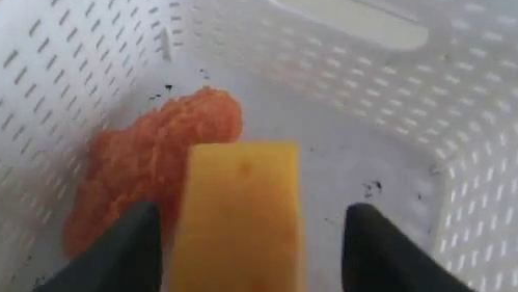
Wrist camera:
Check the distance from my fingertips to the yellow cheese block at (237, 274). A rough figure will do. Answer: I'd put it at 1 centimeter.
